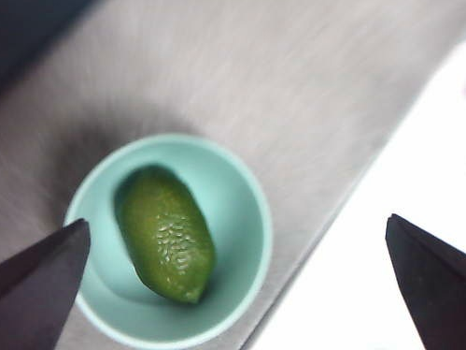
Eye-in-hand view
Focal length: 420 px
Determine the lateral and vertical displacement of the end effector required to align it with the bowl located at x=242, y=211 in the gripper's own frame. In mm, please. Right: 1 mm, down: 78 mm
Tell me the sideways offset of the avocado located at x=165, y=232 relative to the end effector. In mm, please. Left: 45 mm
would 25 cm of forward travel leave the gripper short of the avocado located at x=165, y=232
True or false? False
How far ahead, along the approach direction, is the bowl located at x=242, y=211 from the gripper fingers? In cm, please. 13.5 cm
